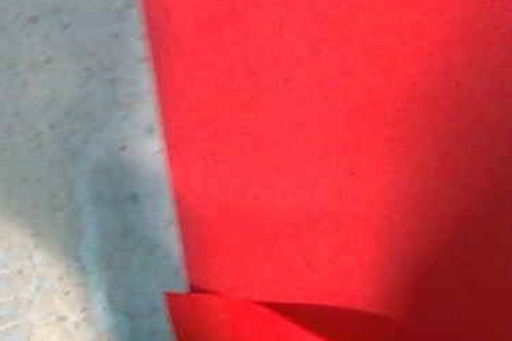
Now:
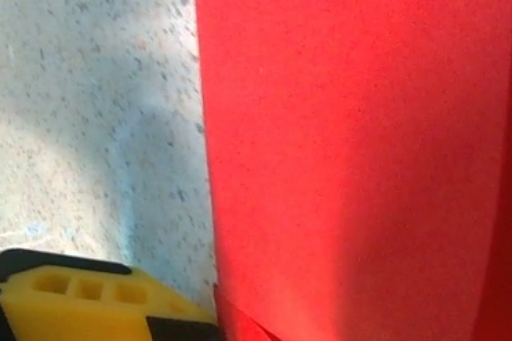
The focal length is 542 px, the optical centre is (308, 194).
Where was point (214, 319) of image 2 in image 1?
moved
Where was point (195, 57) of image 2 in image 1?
[142, 59]
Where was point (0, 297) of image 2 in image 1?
moved
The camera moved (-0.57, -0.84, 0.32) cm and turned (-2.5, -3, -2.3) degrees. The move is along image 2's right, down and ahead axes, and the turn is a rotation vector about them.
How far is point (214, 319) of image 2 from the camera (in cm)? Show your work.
Same point in image 1: it moved, so can't triangulate
Depth by eye ~ 16.2 cm
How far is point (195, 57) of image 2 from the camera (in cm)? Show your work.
Same point in image 1: (142, 59)
Lens distortion: small
Corrected for the turn = (142, 59) rotated by (2.5, 3, 2.3) degrees = (177, 30)
Disparity in y = 30 - 57 = -27 px
Pixels from centre = 30 - 194 = -164 px
Depth = (focal length * move down - pixels from centre * move ahead) / disparity = (542 * (-0.84) - (-164) * 0.32) / (-27) = (-455.28 - (-52.48)) / (-27) = -402.8 / (-27) = 14.9 cm
